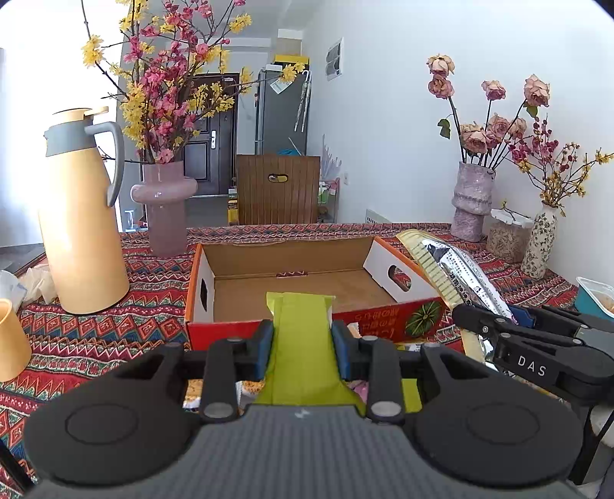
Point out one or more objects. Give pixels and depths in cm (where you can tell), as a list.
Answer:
- floral bottle (541, 246): 52.5 cm
- yellow thermos jug (81, 215): 31.1 cm
- open cardboard box (292, 286)
- green snack packet (301, 330): 13.0 cm
- lidded jar (507, 234): 62.3 cm
- teal tub (593, 296)

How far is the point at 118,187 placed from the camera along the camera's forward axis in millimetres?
340

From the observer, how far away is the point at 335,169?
7.501ft

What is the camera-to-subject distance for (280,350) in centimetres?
11.8

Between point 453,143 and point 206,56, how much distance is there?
97.8cm

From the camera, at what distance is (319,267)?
531mm

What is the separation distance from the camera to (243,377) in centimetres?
9.3

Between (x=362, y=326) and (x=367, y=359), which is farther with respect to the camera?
(x=362, y=326)

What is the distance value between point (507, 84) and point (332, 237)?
0.810 metres

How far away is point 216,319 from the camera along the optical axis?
38.6 cm

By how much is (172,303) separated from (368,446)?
1.380 ft

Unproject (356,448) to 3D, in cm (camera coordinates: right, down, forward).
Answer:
(1.0, 3.8, 4.7)

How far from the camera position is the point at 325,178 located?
250.4cm

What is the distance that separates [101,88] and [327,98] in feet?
7.118

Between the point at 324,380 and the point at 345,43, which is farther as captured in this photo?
the point at 345,43

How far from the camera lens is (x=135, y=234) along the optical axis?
0.688 m

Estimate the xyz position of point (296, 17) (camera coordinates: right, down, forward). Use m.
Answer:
(-0.083, -2.865, 2.561)

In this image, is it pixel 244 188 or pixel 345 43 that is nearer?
pixel 244 188
